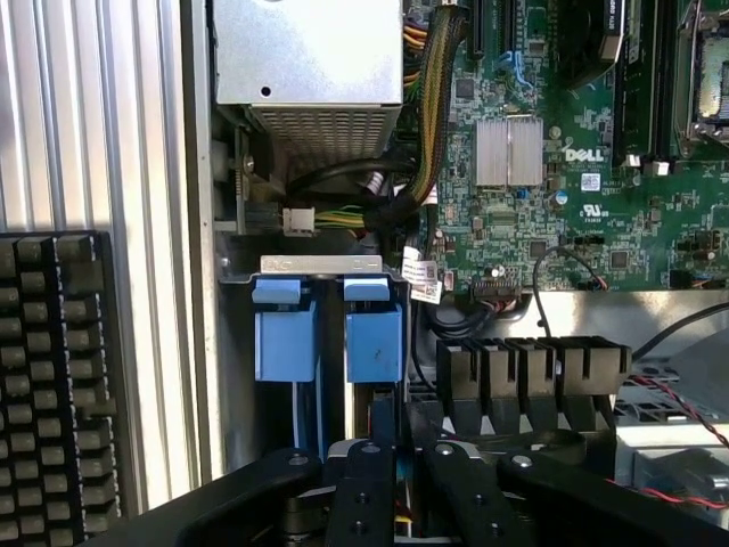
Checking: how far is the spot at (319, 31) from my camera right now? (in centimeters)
14.8 cm
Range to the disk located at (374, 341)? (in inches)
6.6 in
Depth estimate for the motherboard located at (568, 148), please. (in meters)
0.303 m
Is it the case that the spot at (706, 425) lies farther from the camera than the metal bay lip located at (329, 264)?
yes
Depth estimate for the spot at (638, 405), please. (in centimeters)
26.2 cm
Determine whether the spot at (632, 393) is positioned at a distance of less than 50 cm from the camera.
yes
